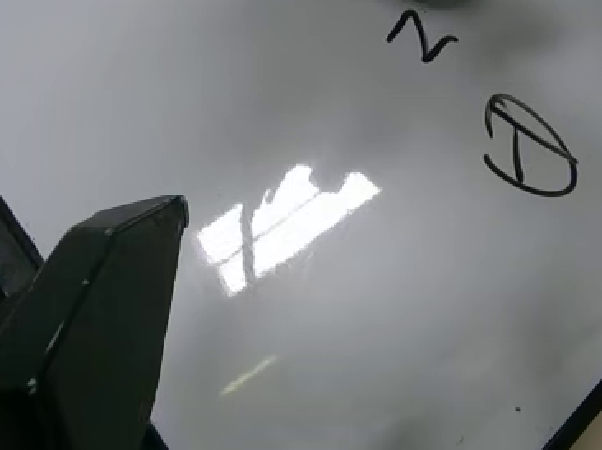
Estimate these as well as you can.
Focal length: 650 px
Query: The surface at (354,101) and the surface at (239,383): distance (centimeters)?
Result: 8.1
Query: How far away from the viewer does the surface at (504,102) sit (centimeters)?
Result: 19.1
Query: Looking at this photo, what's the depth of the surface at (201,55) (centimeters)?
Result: 17.2
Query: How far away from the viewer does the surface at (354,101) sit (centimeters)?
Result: 17.9
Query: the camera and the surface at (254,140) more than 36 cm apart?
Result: no
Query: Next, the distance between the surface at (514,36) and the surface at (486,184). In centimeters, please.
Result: 5.7
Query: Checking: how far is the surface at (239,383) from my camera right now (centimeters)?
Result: 14.7
